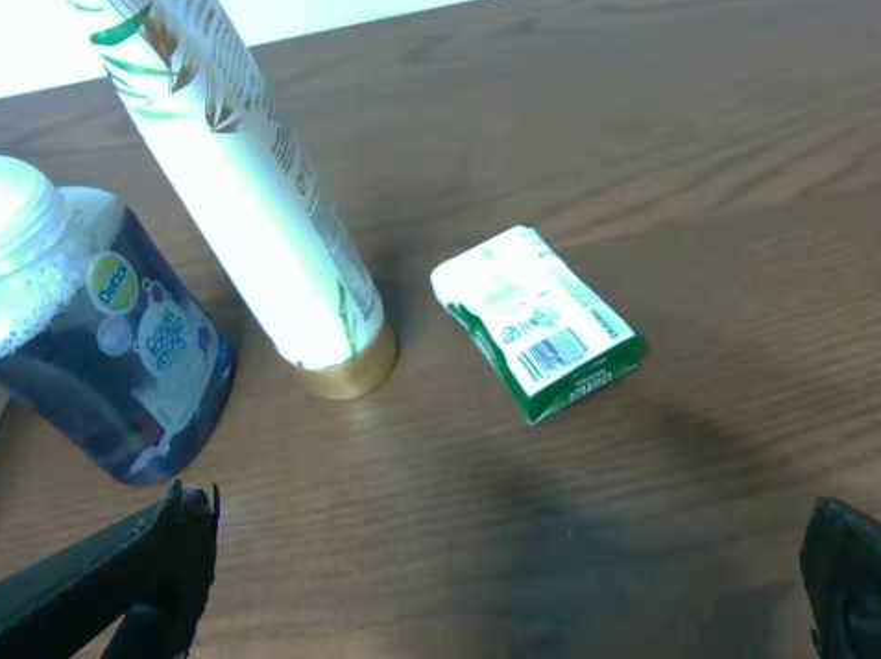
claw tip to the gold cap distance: 7 inches
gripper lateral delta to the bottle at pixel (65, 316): Left by 6 inches
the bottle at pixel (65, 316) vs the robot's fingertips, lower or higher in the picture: Higher
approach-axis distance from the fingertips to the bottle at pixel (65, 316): 4 inches
